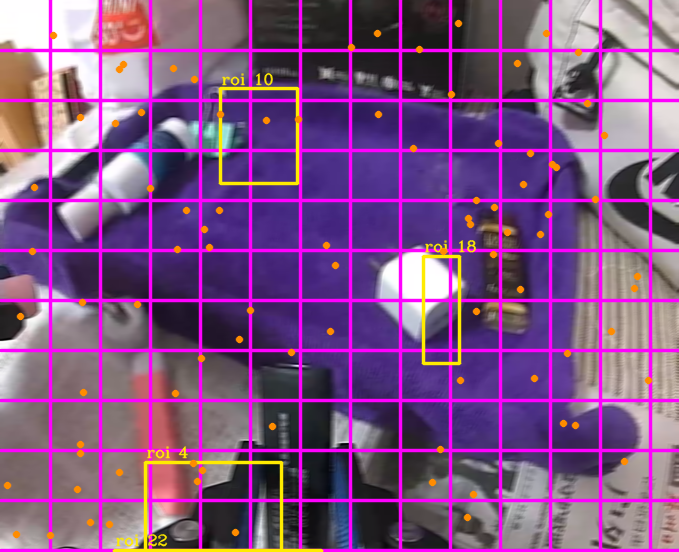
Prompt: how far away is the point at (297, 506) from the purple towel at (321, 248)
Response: 14.1 centimetres

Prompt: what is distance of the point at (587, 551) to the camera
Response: 11.0 centimetres

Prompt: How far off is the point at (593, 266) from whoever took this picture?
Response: 21.7 centimetres

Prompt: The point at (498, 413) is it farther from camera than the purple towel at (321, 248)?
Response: No

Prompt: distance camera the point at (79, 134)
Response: 37.9 centimetres

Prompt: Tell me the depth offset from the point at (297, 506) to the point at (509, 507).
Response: 3.0 centimetres

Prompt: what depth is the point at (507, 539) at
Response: 12.0 centimetres

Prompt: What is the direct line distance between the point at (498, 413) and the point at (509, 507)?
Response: 4.8 centimetres

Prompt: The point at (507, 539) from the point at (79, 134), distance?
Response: 52.4 centimetres

